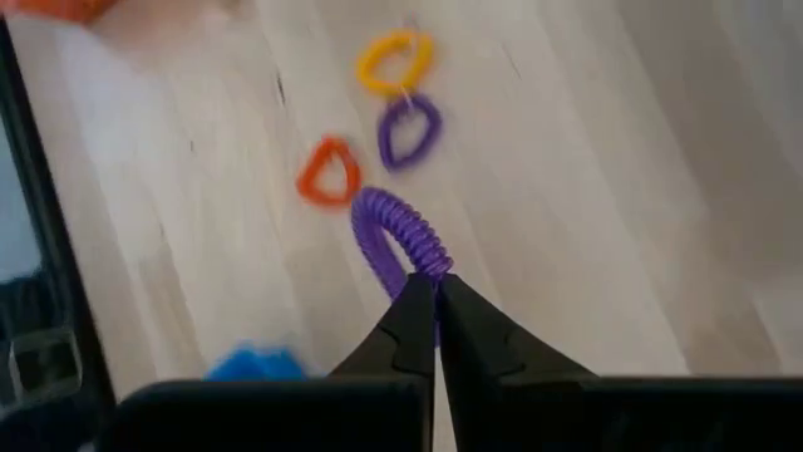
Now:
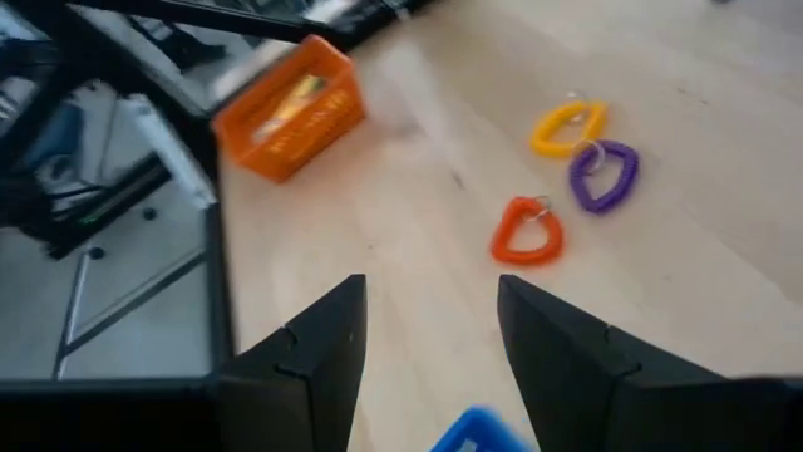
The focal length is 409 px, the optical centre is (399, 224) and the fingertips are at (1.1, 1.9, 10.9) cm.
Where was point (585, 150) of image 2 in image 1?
[397, 100]
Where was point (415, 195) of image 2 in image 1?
[236, 94]
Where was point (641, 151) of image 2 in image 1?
[445, 112]
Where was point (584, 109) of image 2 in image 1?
[411, 45]
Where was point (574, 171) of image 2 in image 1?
[383, 119]
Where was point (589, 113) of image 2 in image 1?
[414, 52]
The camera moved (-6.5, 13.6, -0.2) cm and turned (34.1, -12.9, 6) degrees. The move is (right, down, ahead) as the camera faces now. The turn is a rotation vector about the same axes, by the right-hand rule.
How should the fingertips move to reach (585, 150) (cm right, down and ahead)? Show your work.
Same point in image 1: (397, 100)
Lens distortion: small
With the camera's turn undone = (397, 100) rotated by (-34.1, 12.9, -6) degrees = (493, 347)
Shift in y = 347 - 150 = 197 px
Pixels from centre = 347 - 224 = 123 px
Depth = (focal length * move down - pixels from centre * move ahead) / shift = (409 * 13.6 - 123 * (-0.2)) / 197 = (5562.4 - (-24.6)) / 197 = 5587 / 197 = 28.4 cm
Right of the camera = (x - centre x) * depth / focal length = (585 - 399) * 28.4 / 409 = 12.9 cm
Down from the camera = (y - centre y) * depth / focal length = (150 - 224) * 28.4 / 409 = -5.1 cm
From the fingertips = (right, down, depth) - fingertips = (12.9, -5.1, 28.4) - (1.1, 1.9, 10.9) = (11.8, -7.0, 17.5) cm
Would closing now pinch that exact spot? no
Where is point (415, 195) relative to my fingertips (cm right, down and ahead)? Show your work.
Same point in image 1: (236, 94)
Lens distortion: small
With the camera's turn undone = (236, 94) rotated by (-34.1, 12.9, -6) degrees = (338, 358)
Shift in y = 358 - 195 = 163 px
Pixels from centre = 358 - 224 = 134 px
Depth = (focal length * move down - pixels from centre * move ahead) / shift = (409 * 13.6 - 134 * (-0.2)) / 163 = (5562.4 - (-26.8)) / 163 = 5589.2 / 163 = 34.3 cm
Right of the camera = (x - centre x) * depth / focal length = (415 - 399) * 34.3 / 409 = 1.3 cm
Down from the camera = (y - centre y) * depth / focal length = (195 - 224) * 34.3 / 409 = -2.4 cm
From the fingertips = (right, down, depth) - fingertips = (1.3, -2.4, 34.3) - (1.1, 1.9, 10.9) = (0.2, -4.3, 23.4) cm
Would closing now pinch that exact spot? no
